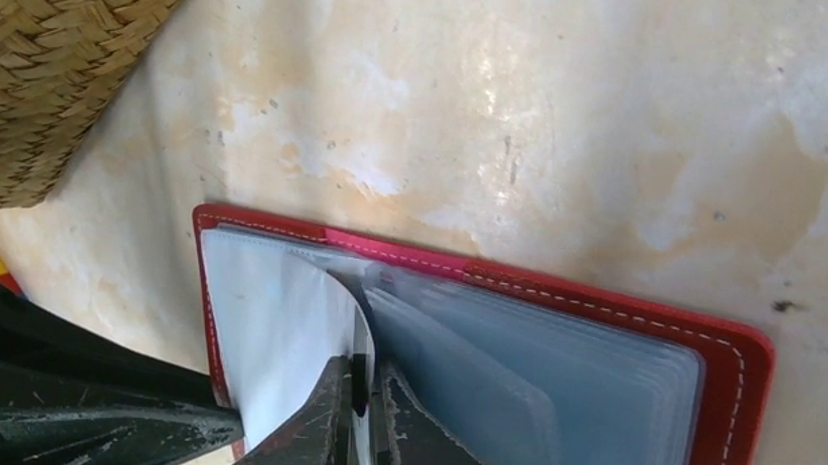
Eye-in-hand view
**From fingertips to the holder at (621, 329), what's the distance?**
~6.4 centimetres

